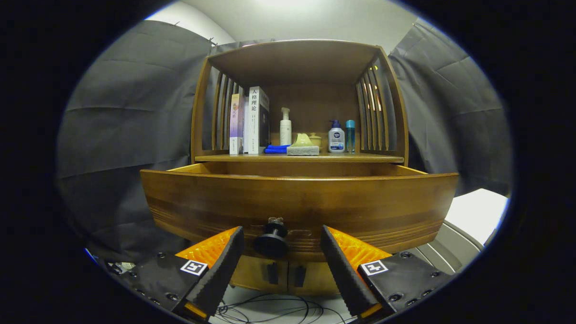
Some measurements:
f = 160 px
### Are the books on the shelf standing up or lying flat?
The books on the left of the shelf are standing upright.

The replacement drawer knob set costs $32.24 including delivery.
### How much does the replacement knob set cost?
$32.24

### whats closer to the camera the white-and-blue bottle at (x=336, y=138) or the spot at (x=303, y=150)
the spot at (x=303, y=150)

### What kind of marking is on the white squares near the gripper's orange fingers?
They have black symbols printed on them, like small coded markers.

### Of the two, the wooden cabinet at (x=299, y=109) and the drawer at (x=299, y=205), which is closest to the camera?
the drawer

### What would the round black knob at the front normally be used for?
Pulling the drawer open

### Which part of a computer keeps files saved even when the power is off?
The storage drive

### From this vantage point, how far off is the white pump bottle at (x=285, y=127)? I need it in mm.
569 mm

